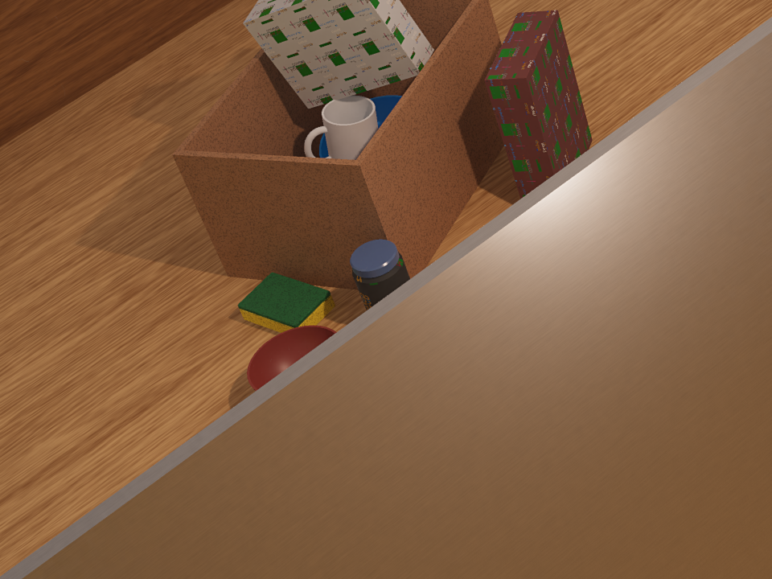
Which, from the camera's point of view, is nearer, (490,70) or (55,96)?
(490,70)

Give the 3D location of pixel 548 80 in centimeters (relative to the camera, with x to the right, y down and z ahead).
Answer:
(21.7, -27.8, 223.3)

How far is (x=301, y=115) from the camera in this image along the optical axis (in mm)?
2508

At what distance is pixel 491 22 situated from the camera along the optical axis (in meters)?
2.38

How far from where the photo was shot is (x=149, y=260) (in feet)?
8.18

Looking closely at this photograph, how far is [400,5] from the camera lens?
89.83 inches

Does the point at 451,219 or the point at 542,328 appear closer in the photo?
the point at 542,328

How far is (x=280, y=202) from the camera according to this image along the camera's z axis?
7.340ft

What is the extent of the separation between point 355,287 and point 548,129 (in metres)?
0.34

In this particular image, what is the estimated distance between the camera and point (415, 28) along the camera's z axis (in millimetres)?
2300

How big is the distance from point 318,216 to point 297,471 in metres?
0.67

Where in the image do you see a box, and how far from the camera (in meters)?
[537,100], 2.196 meters

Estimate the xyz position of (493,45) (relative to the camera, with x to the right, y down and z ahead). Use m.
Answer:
(0.153, -0.348, 2.395)

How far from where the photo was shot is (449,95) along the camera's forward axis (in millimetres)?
2298

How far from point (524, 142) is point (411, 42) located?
0.21m

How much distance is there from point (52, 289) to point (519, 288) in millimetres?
1034

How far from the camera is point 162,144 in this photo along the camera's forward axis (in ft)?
8.99

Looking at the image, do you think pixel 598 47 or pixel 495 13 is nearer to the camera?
pixel 598 47
